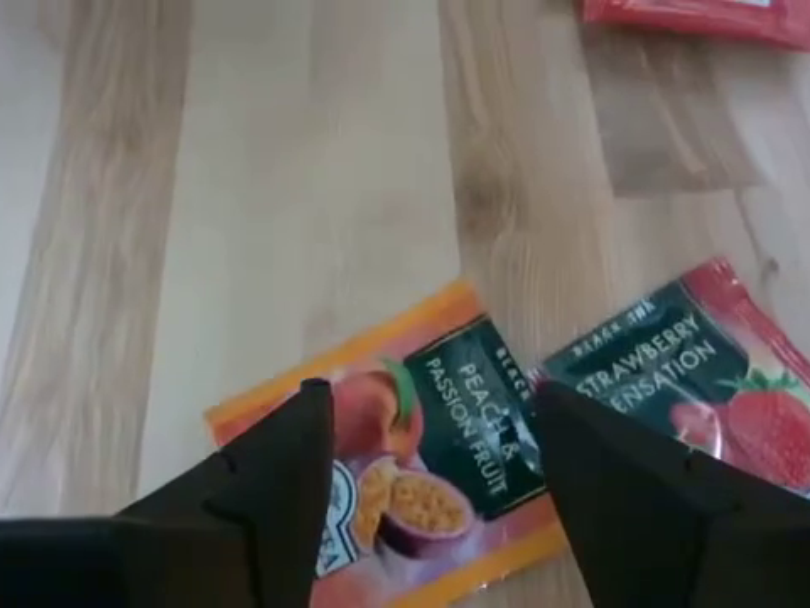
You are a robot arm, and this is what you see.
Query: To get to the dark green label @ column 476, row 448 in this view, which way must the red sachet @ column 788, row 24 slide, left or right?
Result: left
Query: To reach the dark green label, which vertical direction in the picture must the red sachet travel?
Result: down
